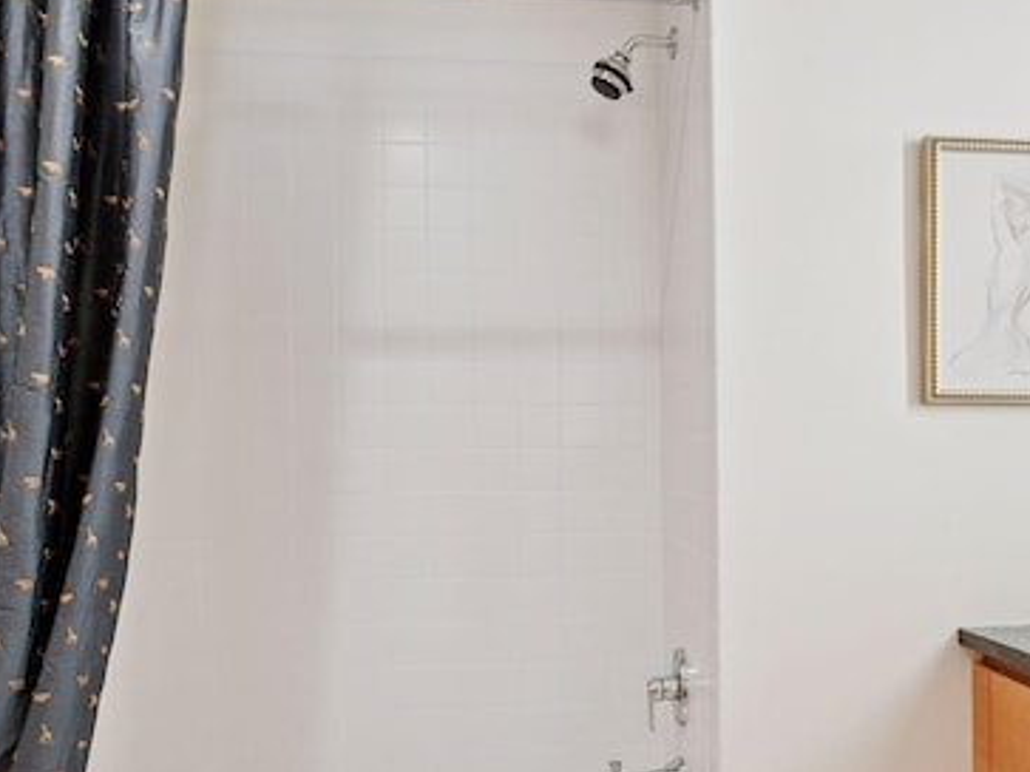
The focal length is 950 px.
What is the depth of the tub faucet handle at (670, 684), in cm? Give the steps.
Edge pixels: (677, 648), (677, 726)
Real size: about 15.7 cm
Size in the image = 726 - 648 = 78 px
Distance = focal length * real size / size in the image = 950 * 15.7 / 78 = 191.2 cm
